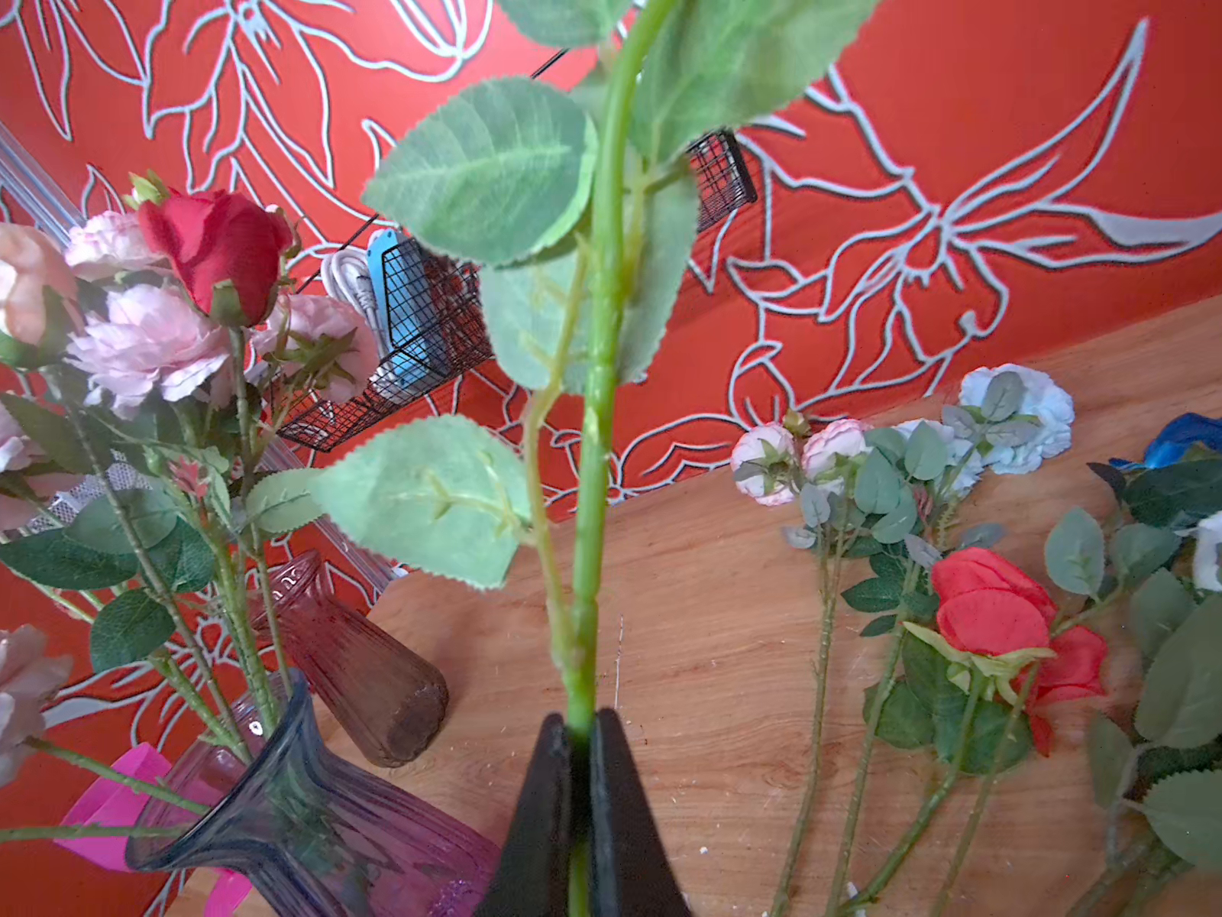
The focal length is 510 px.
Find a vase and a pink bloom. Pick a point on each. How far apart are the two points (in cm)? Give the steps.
Vase: at (382, 689), depth ≈ 51.5 cm
Pink bloom: at (158, 345), depth ≈ 24.1 cm
Gap across the image ≈ 27.5 cm
Depth gap = 51.5 - 24.1 = 27.4 cm
Total distance = sqrt(gap across the image^2 + depth gap^2) = sqrt(27.5^2 + 27.4^2) = 38.8 cm
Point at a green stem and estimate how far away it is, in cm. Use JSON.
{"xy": [36, 743], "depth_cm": 25.3}
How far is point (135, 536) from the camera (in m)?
0.257
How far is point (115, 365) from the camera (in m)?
0.238
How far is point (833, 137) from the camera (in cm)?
45.7
